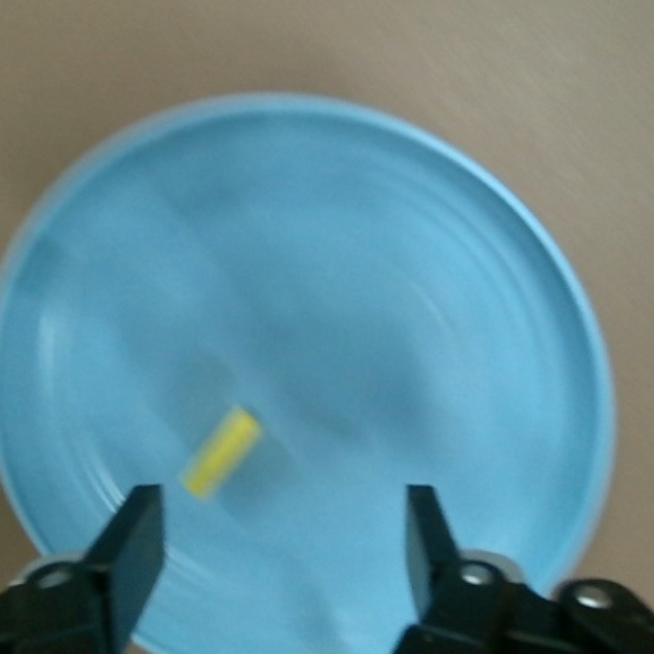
Robot, is the blue plate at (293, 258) under 5.1 cm from your finger tips? Format: JSON
Answer: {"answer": false}
